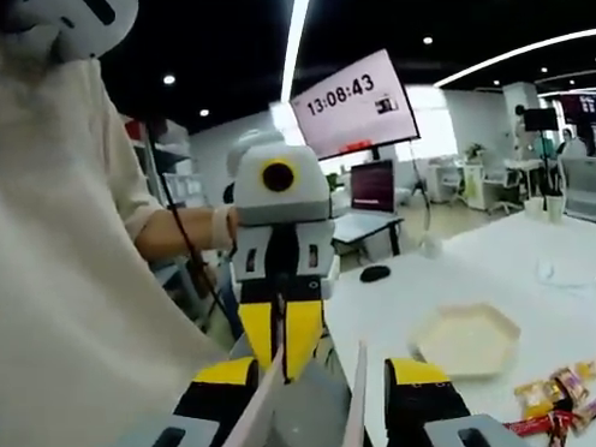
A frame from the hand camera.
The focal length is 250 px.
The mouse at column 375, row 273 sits 0.769 meters from the camera.
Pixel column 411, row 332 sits 0.466 meters from the camera.
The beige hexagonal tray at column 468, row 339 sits 0.373 meters from the camera.
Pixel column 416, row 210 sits 4.416 meters from the camera.
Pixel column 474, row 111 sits 4.401 meters from the camera.
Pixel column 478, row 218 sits 3.086 meters from the camera.
